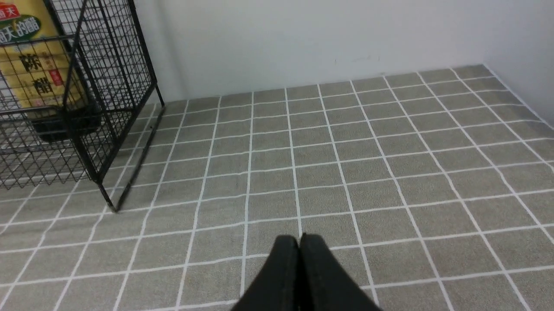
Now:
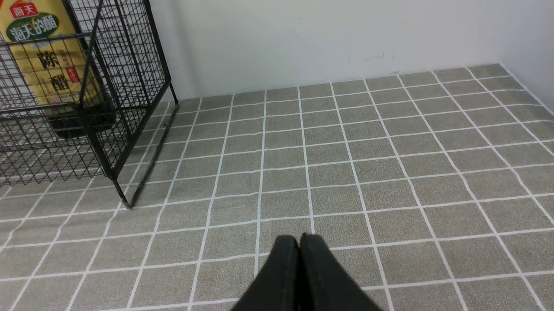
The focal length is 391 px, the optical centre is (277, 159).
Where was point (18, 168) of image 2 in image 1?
[1, 172]
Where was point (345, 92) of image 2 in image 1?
[332, 93]
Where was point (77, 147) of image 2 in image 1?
[61, 151]
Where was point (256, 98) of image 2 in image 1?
[243, 100]
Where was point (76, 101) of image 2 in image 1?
[59, 104]
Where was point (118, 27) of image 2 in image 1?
[103, 29]
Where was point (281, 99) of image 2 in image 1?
[268, 101]
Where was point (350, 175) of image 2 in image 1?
[337, 176]
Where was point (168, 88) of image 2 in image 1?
[154, 90]
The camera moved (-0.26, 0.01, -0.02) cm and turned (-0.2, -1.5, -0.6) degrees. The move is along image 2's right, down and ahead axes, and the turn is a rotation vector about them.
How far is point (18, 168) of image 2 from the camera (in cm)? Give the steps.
Match in image 1: (1, 172)
Lens distortion: small
Without the rotation = (1, 172) rotated by (0.2, 1.5, 0.6) degrees = (16, 168)
Shift in x = 16 − 18 = -2 px, too small to triangulate
Depth ≈ 49.1 cm
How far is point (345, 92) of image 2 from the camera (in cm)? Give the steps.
Match in image 1: (332, 93)
Lens distortion: small
Without the rotation = (332, 93) rotated by (0.2, 1.5, 0.6) degrees = (343, 92)
Shift in x = 343 − 345 = -2 px, too small to triangulate
Depth ≈ 55.1 cm
